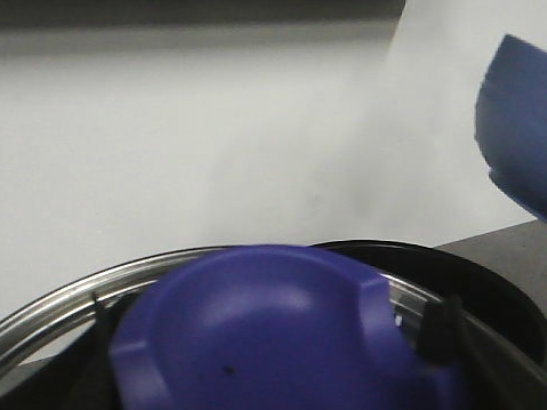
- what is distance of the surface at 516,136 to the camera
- ~230 millimeters
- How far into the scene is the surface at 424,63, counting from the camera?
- ~582 millimeters
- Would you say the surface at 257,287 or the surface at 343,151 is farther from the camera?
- the surface at 343,151
